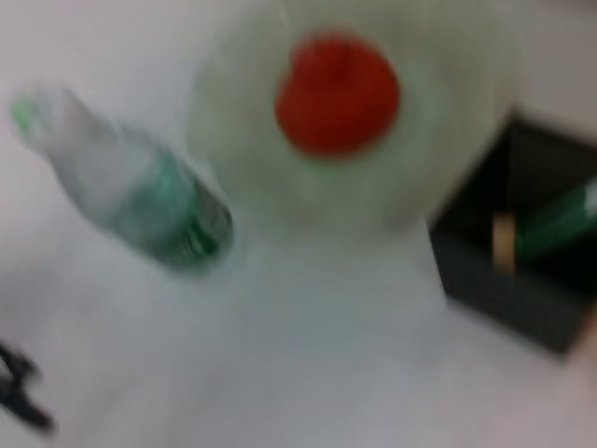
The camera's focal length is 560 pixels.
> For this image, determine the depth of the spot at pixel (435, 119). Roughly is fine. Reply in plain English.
Judging by eye, the spot at pixel (435, 119) is 38 centimeters from the camera.
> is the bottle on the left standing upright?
No, it's lying on its side.
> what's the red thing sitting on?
The red thing is on a pale green plate or shallow bowl.
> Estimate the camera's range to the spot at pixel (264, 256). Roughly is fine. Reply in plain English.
Judging by eye, the spot at pixel (264, 256) is 37 centimeters from the camera.
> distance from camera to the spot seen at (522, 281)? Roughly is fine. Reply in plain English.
The scene depth at the spot seen at (522, 281) is 24 centimeters.
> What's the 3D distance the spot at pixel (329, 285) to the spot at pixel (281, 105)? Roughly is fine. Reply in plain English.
The estimated distance from the spot at pixel (281, 105) to the spot at pixel (329, 285) is 13 centimeters.
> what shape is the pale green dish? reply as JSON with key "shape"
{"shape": "round"}
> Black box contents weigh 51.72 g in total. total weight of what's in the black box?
51.72 g
